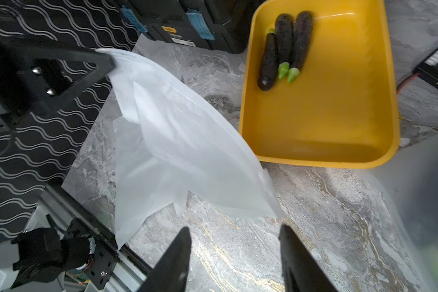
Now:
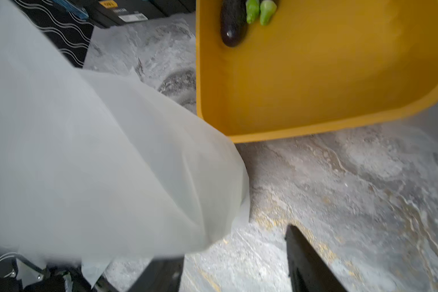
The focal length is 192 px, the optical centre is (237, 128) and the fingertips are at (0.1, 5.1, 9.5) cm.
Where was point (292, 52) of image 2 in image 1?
[305, 107]
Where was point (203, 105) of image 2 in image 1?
[243, 128]
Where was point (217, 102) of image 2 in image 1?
[250, 128]
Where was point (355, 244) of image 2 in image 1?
[327, 240]
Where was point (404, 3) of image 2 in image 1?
[377, 100]
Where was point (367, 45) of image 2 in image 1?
[353, 117]
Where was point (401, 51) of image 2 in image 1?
[372, 127]
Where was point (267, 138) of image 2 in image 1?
[280, 162]
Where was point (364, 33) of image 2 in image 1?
[353, 109]
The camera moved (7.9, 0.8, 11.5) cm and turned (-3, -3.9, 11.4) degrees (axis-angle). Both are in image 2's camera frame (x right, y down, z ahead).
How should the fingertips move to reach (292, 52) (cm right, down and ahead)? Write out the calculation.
Match in image 1: (305, 107)
Lens distortion: small, but non-square pixels can throw off triangulation
Depth by eye ≈ 27.9 cm
Right of the camera ≈ 8.0 cm
Down from the camera ≈ -10.3 cm
From the fingertips = (right, down, depth) - fingertips = (8.0, -10.3, 27.9) - (0.1, 5.1, 9.5) = (7.9, -15.4, 18.4) cm
If I closed now, would that point be between the fingertips? no
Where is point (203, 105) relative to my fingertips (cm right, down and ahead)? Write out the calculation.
Match in image 1: (243, 128)
Lens distortion: small
Corrected for the turn = (243, 128) rotated by (3, 3.9, -11.4) degrees = (255, 115)
Shift in x = 255 - 203 = 52 px
Pixels from centre = 255 - 237 = 18 px
Depth = (focal length × move right - pixels from centre × move ahead) / shift = (192 × 7.9 - 18 × 11.5) / 52 = (1516.8 - 207) / 52 = 1309.8 / 52 = 25.2 cm
Right of the camera ≈ -4.4 cm
Down from the camera ≈ -2.8 cm
From the fingertips = (right, down, depth) - fingertips = (-4.4, -2.8, 25.2) - (0.1, 5.1, 9.5) = (-4.5, -7.9, 15.7) cm
If I closed now, would that point be between the fingertips? no
